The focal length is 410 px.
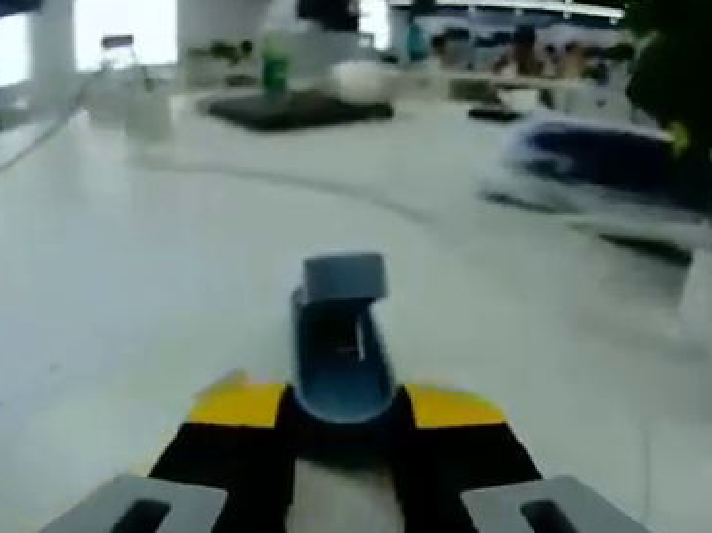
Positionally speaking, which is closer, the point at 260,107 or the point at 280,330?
the point at 280,330

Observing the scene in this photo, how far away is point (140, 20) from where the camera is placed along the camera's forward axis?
375.5 centimetres

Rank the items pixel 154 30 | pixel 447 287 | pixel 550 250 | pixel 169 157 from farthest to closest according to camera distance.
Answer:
pixel 154 30
pixel 169 157
pixel 550 250
pixel 447 287

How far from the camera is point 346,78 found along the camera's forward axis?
0.608 metres

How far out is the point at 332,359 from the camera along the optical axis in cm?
12.0

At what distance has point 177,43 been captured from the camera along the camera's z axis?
167.10 inches

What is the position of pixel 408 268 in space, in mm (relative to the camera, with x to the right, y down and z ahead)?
(27, 1, 212)

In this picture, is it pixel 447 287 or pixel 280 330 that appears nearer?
pixel 280 330

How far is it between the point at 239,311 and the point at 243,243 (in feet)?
0.226

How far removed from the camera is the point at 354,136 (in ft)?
1.673

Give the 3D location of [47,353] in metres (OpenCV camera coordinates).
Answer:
(-0.126, 0.042, 0.134)

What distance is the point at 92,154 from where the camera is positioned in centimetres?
45.1

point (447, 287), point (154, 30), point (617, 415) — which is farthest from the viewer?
point (154, 30)

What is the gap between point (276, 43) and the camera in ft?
2.924

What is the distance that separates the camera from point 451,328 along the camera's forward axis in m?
0.168

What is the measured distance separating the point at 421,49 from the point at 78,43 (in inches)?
145.98

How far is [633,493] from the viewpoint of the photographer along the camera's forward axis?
0.088 metres

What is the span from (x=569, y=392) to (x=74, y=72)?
4.885 metres

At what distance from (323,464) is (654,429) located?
0.362 ft

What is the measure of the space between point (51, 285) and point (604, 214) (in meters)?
0.356

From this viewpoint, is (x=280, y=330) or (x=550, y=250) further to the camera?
(x=550, y=250)

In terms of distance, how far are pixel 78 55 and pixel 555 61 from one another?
501.3cm

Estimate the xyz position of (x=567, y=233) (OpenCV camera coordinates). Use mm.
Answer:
(140, -17, 248)
